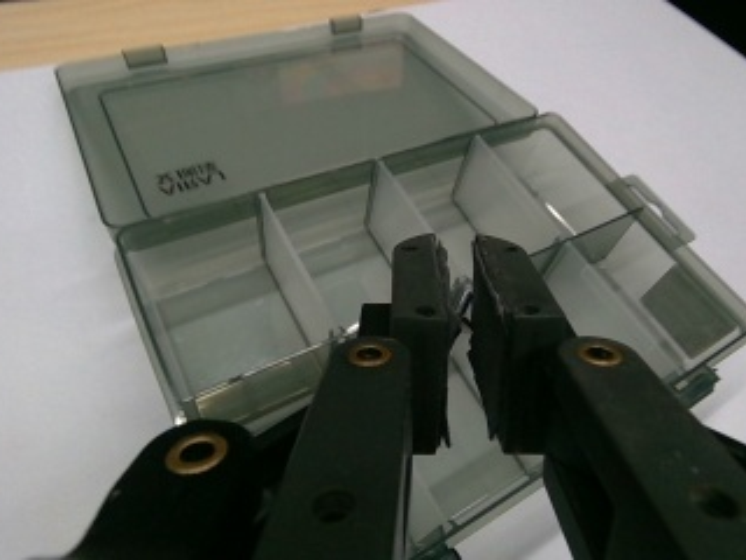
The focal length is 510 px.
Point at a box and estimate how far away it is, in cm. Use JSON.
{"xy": [290, 148], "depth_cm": 24.8}
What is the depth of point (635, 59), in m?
0.375
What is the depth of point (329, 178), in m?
0.197
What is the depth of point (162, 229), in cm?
17.2
